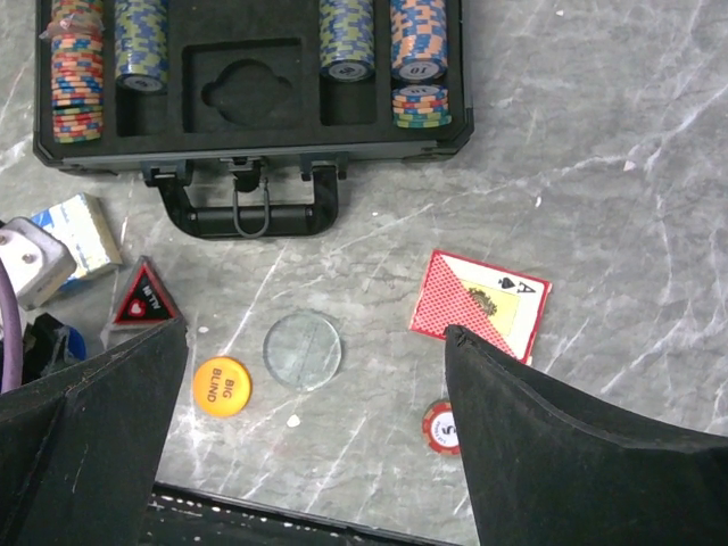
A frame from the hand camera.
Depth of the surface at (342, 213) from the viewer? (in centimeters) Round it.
41 cm
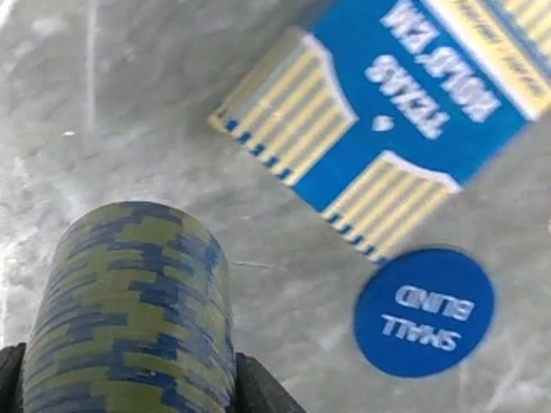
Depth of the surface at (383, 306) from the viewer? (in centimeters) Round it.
25 cm
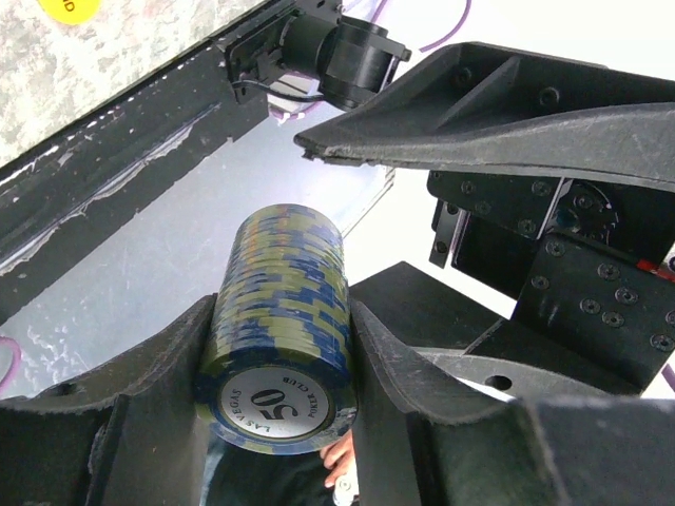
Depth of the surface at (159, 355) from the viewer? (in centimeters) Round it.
9 cm
